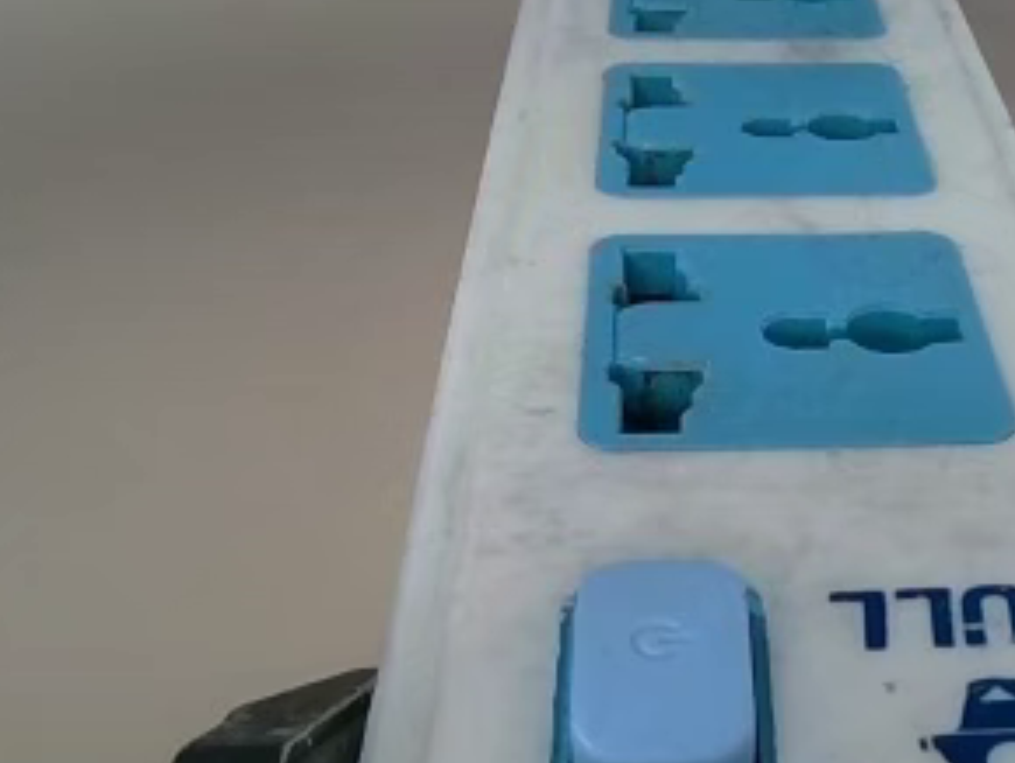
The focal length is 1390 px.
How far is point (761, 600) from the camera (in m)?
0.084
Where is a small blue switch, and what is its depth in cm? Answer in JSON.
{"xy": [663, 708], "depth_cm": 7.4}
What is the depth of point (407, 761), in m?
0.076
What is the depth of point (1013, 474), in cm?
9.4
